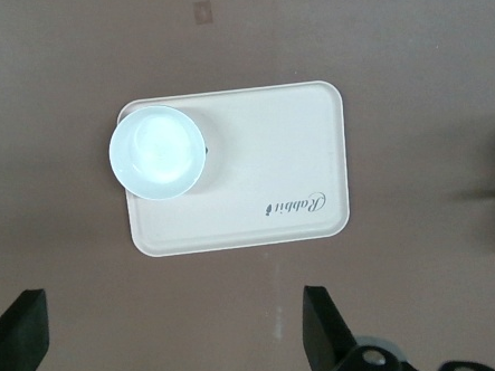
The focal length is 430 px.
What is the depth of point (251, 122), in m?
0.593
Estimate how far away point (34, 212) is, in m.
0.597
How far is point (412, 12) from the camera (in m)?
0.585
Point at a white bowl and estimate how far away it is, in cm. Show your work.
Pixel: (158, 146)
Edges: (110, 153), (205, 153)
Apparent size = 205 − 110 = 95 px
Real size ≈ 11.9 cm
Distance from the camera = focal length × real size / apparent size = 430 × 11.9 / 95 = 53.9 cm
